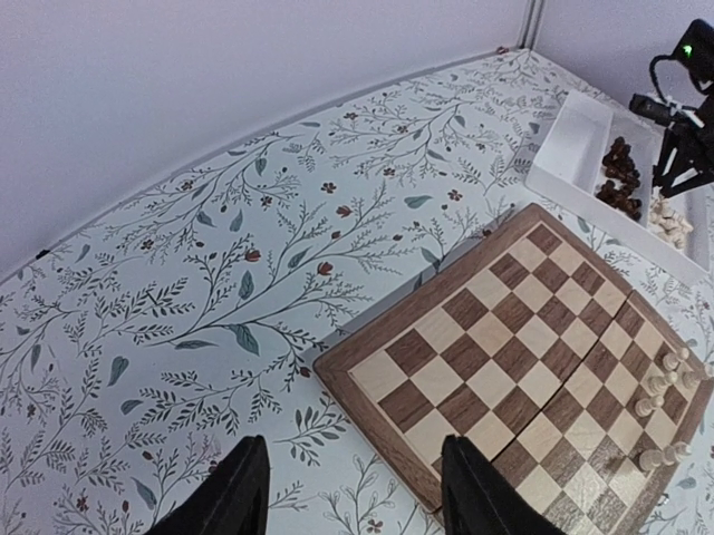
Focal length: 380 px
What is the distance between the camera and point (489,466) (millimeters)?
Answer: 74 millimeters
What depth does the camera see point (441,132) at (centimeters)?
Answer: 48.0 centimeters
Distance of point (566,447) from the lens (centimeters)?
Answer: 23.5 centimeters
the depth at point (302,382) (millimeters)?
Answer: 296 millimeters
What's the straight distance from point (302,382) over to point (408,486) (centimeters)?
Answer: 11.8 centimeters
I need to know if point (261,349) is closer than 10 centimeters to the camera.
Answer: no
